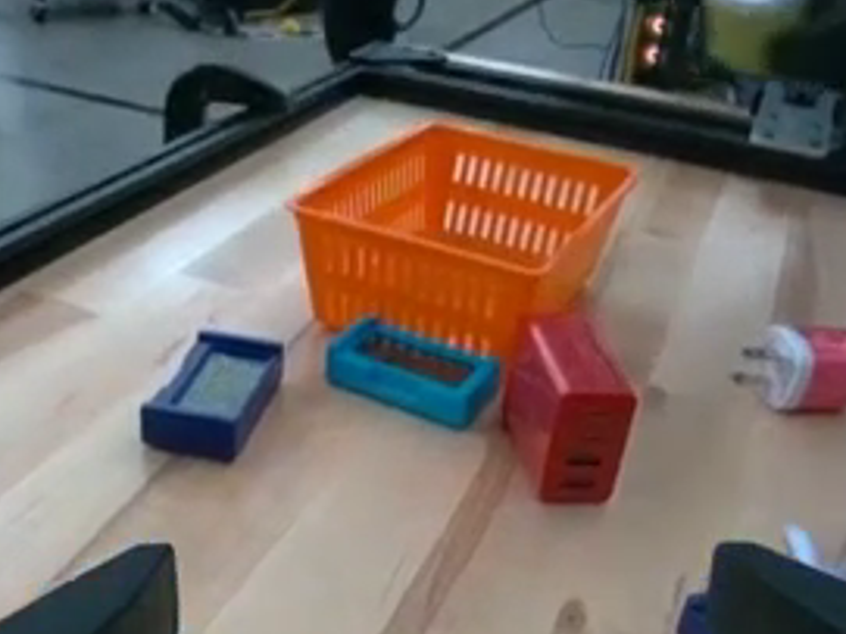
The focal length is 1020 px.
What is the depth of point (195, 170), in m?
0.579
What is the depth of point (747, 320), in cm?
49.0
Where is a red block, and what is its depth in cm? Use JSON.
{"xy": [569, 398], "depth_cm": 32.9}
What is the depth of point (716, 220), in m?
0.605
